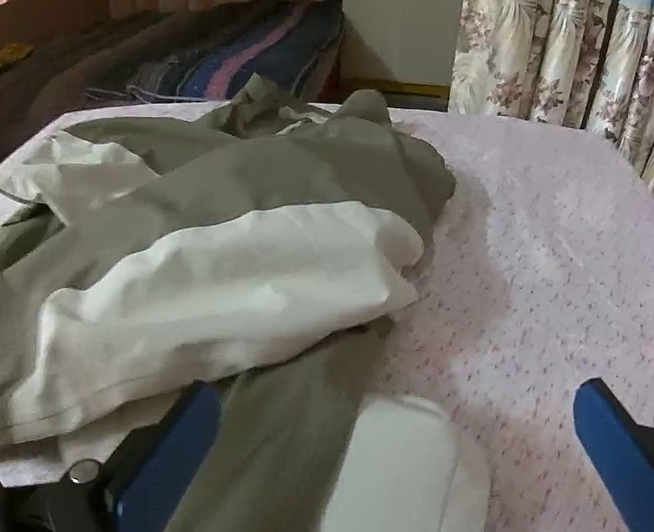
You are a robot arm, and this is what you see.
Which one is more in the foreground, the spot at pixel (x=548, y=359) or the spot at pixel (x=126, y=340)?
The spot at pixel (x=126, y=340)
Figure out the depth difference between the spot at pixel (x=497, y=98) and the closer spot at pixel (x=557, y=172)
Roughly 4.6 inches
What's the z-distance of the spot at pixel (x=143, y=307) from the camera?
Roughly 8.8 inches
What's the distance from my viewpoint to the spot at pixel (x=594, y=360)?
Roughly 10.6 inches
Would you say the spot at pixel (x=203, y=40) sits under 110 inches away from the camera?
Yes
